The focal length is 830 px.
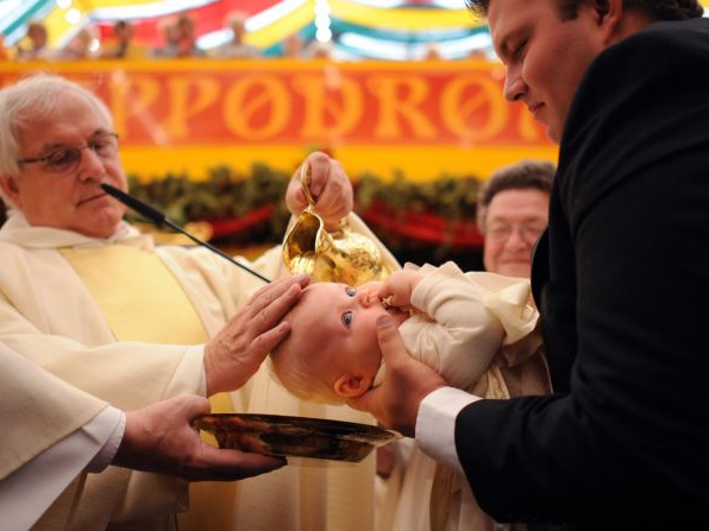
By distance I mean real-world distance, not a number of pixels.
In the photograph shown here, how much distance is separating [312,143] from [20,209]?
5778mm

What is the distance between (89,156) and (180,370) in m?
1.09

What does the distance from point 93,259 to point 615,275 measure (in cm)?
217

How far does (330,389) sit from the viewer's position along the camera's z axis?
6.26 feet

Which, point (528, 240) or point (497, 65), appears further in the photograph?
point (497, 65)

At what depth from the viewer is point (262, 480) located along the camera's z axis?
2.42 meters

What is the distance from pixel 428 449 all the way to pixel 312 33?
45.8 ft

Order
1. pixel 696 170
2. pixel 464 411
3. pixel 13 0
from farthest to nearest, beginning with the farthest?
1. pixel 13 0
2. pixel 464 411
3. pixel 696 170

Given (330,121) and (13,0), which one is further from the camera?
(13,0)

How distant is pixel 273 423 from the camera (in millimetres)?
1697

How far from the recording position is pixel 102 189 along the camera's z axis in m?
2.96

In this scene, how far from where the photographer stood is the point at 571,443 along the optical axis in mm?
1268

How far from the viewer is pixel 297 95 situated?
8.90 m

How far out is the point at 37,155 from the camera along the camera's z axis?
9.69ft

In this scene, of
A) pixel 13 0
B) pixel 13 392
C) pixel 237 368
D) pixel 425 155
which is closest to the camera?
pixel 13 392

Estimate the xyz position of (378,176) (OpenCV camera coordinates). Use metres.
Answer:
(0.23, -0.84, 7.76)

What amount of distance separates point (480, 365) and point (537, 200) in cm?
186

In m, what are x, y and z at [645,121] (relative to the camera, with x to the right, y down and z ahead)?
(0.45, -0.22, 1.29)

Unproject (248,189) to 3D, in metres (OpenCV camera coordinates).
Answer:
(-0.97, -0.69, 7.53)

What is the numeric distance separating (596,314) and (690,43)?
45 cm

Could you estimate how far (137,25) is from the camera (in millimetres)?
13977

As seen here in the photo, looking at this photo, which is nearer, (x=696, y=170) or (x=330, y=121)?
(x=696, y=170)

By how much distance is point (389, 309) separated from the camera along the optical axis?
1.95m
